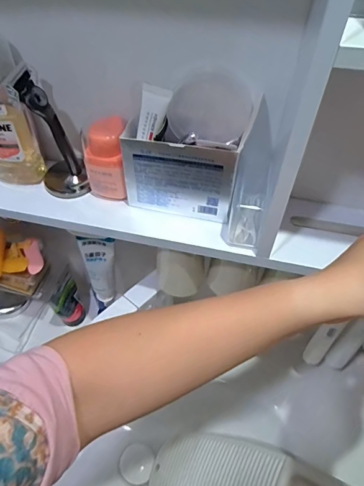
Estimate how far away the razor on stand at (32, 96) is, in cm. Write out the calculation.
Edge pixels: (23, 65), (73, 198)
True size: about 16.4 cm
Size in the image = sqrt((73 - 23)^2 + (198 - 65)^2) = 142 px
Focal length: about 370 px
Distance = focal length * true size / size in the image = 370 * 16.4 / 142 = 42.7 cm
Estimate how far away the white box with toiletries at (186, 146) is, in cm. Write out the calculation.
Edge pixels: (212, 71), (212, 222)
True size: about 16.2 cm
Size in the image = 222 - 71 = 151 px
Distance = focal length * true size / size in the image = 370 * 16.2 / 151 = 39.7 cm
